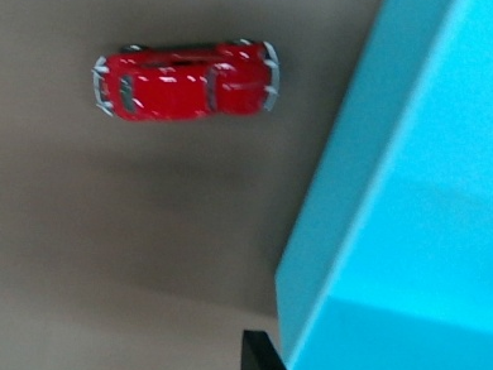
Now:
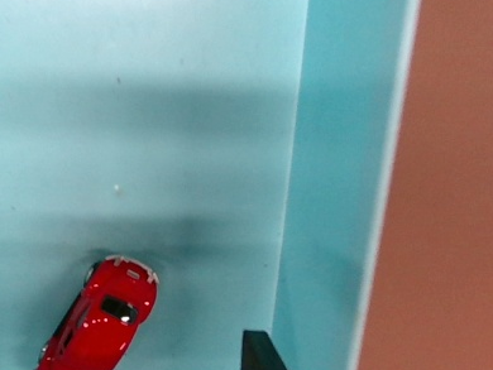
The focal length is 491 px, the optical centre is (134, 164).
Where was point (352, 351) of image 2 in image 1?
out of view
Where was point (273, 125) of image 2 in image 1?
out of view
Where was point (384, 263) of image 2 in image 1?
out of view
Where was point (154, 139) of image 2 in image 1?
out of view
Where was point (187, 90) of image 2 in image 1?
out of view
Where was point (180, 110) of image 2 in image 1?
out of view
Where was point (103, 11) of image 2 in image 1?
out of view
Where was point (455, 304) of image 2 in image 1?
out of view
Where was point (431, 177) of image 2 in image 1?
out of view
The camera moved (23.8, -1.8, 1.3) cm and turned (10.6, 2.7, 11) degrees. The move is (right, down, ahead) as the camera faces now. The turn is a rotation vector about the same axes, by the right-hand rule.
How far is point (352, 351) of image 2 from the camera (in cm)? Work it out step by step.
Same point in image 1: out of view, so can't triangulate
Estimated depth ≈ 25.3 cm
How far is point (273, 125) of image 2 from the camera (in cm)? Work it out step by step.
Same point in image 1: out of view, so can't triangulate
Estimated depth ≈ 31.4 cm
